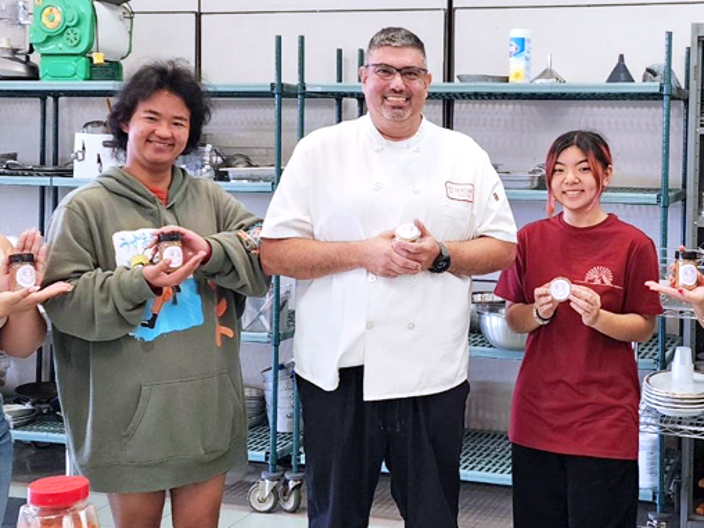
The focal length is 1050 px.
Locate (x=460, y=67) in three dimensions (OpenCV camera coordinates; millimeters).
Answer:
(502, -908, 4855)

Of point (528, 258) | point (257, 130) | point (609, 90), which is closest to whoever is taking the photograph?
point (528, 258)

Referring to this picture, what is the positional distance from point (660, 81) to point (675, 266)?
150 centimetres

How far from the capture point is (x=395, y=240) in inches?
97.4

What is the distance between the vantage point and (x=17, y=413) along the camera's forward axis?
4.94 m

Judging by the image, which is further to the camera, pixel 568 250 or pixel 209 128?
pixel 209 128

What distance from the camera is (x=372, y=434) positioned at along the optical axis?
263 centimetres

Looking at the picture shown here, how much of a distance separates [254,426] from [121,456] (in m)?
2.60

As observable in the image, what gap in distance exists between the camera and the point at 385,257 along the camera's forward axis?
8.16ft

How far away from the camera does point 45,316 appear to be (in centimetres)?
265

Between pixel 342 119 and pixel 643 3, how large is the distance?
144 centimetres

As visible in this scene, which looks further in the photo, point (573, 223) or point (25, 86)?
point (25, 86)

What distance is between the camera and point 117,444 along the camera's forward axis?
8.22ft

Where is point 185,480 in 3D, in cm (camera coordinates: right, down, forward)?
(-40, 52, 254)

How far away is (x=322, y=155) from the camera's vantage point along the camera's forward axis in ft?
8.63

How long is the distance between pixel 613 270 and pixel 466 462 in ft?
5.84

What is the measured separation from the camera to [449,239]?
2.64m

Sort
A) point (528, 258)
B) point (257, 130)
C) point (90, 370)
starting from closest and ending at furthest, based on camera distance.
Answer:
point (90, 370)
point (528, 258)
point (257, 130)

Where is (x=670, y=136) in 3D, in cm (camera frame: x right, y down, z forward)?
(134, -54, 444)

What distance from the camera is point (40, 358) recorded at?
17.9 feet

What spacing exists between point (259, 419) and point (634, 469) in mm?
2507

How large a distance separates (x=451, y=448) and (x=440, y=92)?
2.08 metres
